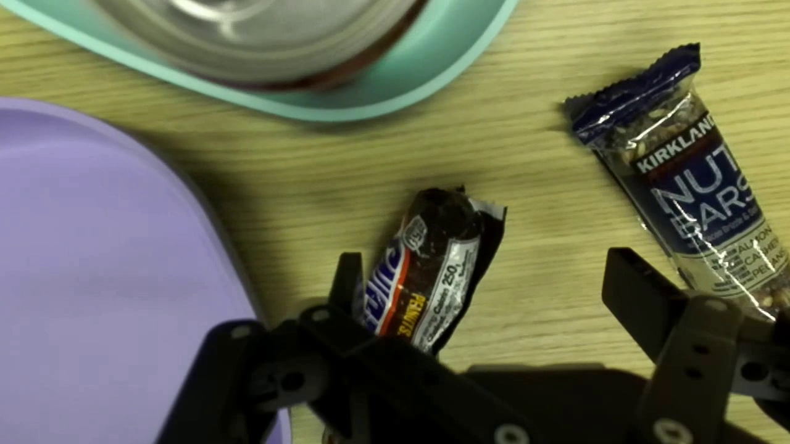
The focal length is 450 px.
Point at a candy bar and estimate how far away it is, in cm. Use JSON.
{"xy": [425, 266], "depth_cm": 15.1}
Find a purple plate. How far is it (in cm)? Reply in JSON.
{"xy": [104, 266], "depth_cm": 17.2}
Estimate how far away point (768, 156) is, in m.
0.176
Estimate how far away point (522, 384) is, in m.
0.094
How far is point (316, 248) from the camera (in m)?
0.176
